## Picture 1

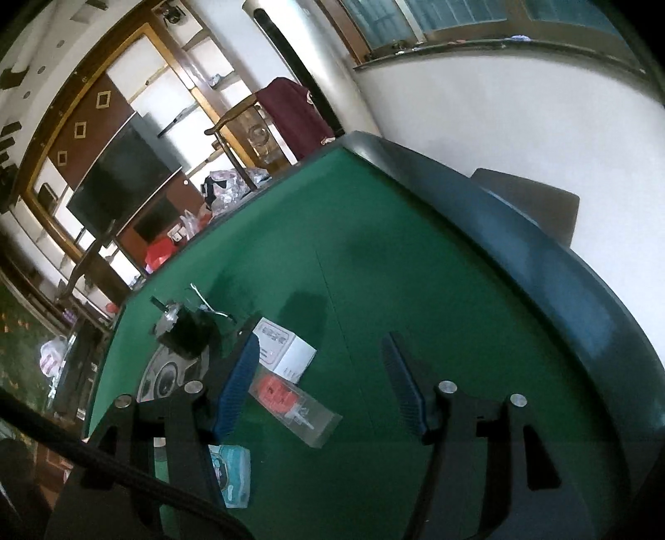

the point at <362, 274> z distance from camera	23.7 cm
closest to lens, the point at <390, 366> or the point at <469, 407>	the point at <469, 407>
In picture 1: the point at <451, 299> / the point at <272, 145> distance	107.3 cm
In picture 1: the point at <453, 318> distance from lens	16.2 cm
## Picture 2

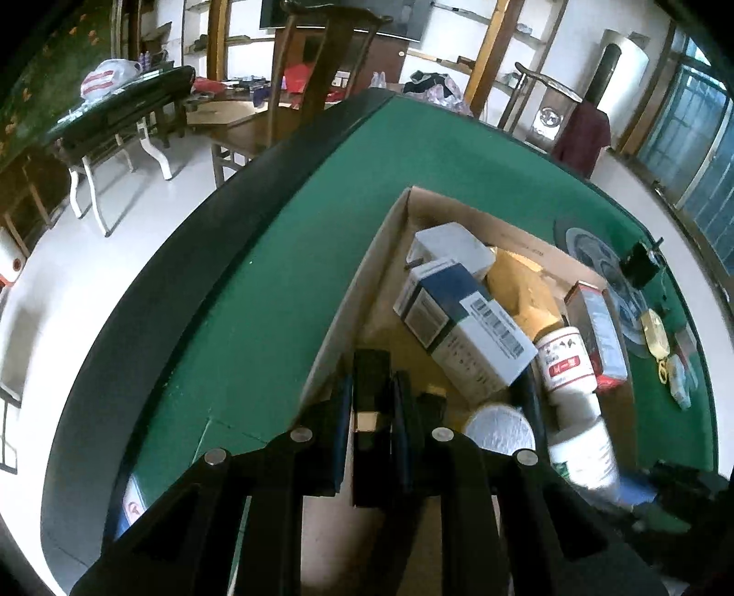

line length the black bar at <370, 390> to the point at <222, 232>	14.0 cm
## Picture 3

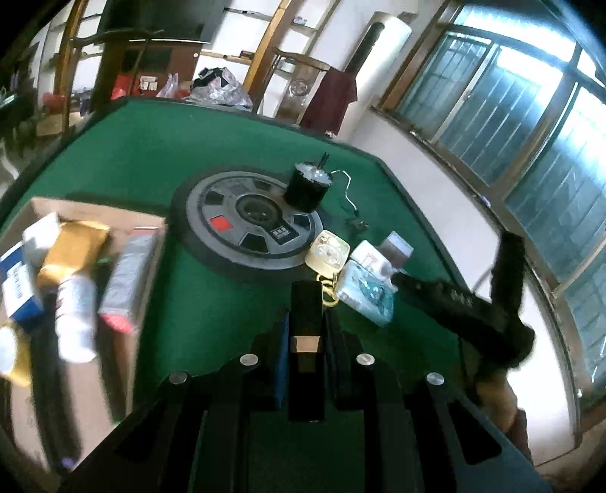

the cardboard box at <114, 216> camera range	16.3 cm
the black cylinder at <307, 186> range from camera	30.7 cm
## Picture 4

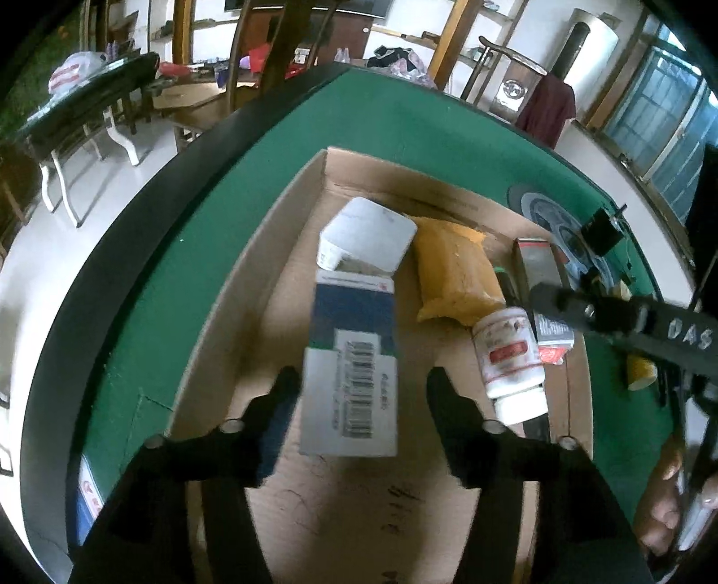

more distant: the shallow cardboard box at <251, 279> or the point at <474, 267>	the point at <474, 267>
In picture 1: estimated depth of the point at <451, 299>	17.2 cm
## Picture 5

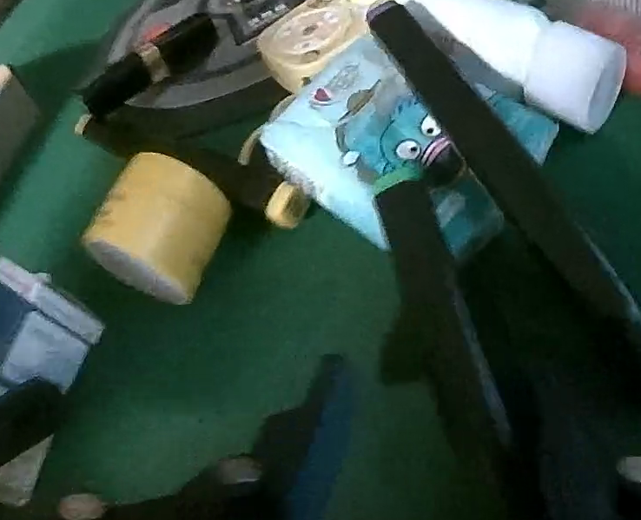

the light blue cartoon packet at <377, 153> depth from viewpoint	13.1 cm
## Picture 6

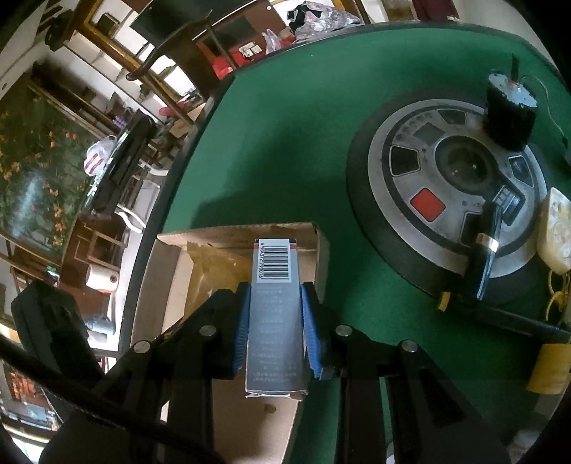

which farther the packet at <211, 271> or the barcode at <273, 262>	the packet
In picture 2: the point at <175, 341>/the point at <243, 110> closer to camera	the point at <175, 341>
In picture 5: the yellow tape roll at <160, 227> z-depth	13.9 cm
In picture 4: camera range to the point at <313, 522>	8.9 cm
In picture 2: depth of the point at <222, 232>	16.5 cm
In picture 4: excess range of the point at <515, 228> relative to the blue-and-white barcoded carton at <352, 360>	7.9 cm
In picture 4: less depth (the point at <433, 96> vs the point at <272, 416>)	the point at <272, 416>
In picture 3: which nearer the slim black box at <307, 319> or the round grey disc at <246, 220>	the slim black box
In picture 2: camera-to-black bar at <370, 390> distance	11.3 cm
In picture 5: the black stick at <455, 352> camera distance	9.7 cm
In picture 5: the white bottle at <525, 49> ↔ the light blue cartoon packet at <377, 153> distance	4.6 cm
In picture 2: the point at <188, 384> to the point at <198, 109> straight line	235.2 cm
